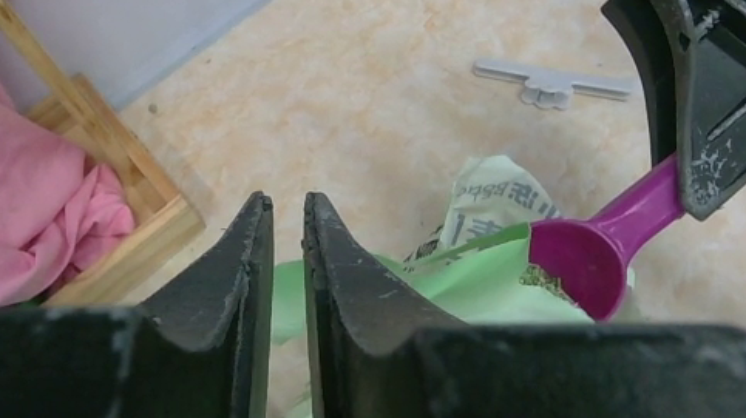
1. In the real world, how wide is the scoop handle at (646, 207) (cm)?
2.3 centimetres
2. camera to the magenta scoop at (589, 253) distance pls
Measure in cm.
28.8 centimetres
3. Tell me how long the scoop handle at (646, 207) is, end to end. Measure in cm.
4.1 centimetres
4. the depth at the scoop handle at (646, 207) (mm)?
281 millimetres
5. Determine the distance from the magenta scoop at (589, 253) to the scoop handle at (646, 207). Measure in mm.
34 millimetres
